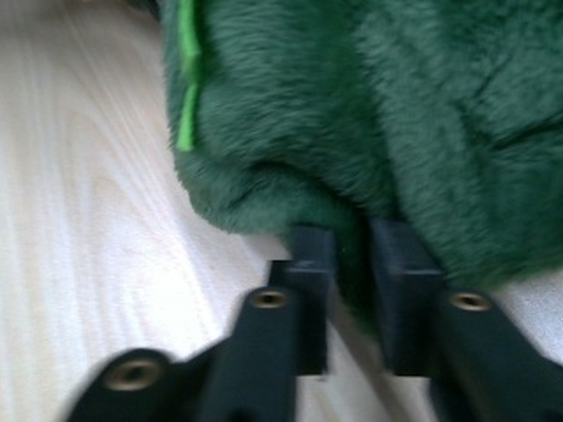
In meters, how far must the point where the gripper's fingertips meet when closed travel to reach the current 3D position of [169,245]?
0.062

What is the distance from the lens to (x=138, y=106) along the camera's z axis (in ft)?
0.567

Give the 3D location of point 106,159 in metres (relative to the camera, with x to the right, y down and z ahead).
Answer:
(-0.072, -0.021, 0.163)

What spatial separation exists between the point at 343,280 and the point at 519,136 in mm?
47

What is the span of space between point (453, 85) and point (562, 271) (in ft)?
0.229

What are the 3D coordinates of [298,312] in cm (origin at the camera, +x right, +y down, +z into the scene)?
(0.3, 1.7, 6.6)

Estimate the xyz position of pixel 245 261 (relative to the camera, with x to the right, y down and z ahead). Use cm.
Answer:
(-1.2, 1.7, 12.8)

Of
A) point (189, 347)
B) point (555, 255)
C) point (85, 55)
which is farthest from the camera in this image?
point (85, 55)

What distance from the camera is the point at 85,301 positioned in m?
0.135

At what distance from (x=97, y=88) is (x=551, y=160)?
186 mm

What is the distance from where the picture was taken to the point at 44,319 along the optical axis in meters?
0.136

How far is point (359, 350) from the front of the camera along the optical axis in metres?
0.107

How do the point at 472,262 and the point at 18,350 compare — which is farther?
the point at 18,350

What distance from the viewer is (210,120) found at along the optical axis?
8.6 centimetres

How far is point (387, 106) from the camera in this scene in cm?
8.0

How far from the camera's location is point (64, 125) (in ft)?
0.586

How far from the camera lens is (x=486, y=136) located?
7.2cm

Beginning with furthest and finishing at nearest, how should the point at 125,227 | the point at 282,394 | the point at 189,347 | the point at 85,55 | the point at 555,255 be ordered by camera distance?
the point at 85,55 → the point at 125,227 → the point at 189,347 → the point at 555,255 → the point at 282,394

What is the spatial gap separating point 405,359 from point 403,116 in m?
0.049

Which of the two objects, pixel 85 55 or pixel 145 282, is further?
pixel 85 55

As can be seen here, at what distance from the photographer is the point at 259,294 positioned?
0.229 feet

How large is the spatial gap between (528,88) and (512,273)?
0.127ft

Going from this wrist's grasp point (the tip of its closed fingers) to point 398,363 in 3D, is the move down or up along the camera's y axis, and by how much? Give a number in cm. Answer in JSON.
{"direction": "down", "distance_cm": 2.4}

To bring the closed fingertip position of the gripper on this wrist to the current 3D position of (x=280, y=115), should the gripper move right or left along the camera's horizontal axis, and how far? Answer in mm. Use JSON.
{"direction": "left", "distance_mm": 17}

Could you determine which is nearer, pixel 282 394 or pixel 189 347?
pixel 282 394

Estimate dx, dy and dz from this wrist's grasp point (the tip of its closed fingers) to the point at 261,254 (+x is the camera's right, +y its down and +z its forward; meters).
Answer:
(-0.023, 0.008, 0.016)

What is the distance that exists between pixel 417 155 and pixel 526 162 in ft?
0.067
